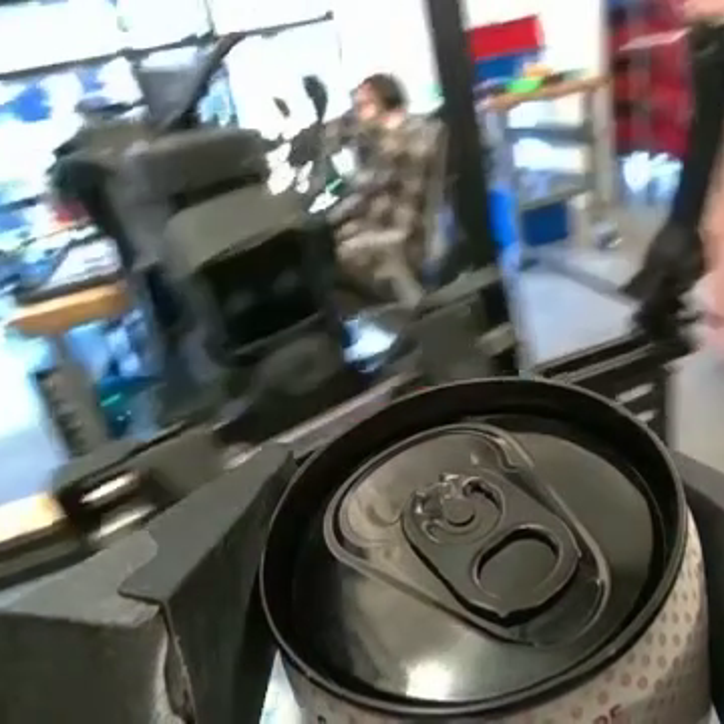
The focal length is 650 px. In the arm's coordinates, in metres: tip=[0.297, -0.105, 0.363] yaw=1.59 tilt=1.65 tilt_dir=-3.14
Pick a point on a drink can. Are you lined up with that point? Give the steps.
Drink can: at (477, 531)
Where the gripper would land, going straight down: (472, 483)
Offset right in the picture ≈ 0.000 m
Offset up in the picture ≈ -0.025 m
Picture right, in the arm's axes = (cos(yaw), sin(yaw)) = (cos(1.59), sin(1.59)) = (-0.019, 1.000)
Picture up, in the arm's axes = (-sin(yaw), cos(yaw)) = (-1.000, -0.019)
Move = offset right × picture right + offset up × picture up = 0.000 × (-0.019, 1.000) + (-0.025) × (-1.000, -0.019) = (0.025, 0.000) m
Goal = tip + move = (0.297, -0.105) + (0.025, 0.000) = (0.322, -0.105) m
Length of the move = √(0.025² + 0.000²) = 0.025 m
Lined up (within 0.02 m)? 0.025 ≥ 0.02, so no
